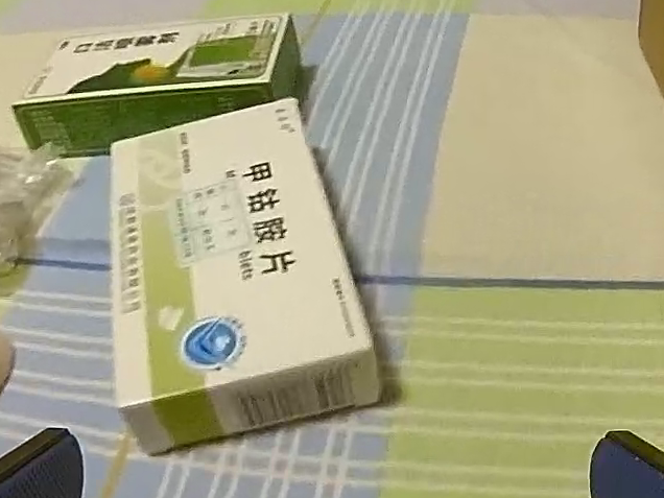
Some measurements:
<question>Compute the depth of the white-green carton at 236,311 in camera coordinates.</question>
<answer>21.9cm</answer>
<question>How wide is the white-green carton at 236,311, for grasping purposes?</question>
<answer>7.0cm</answer>
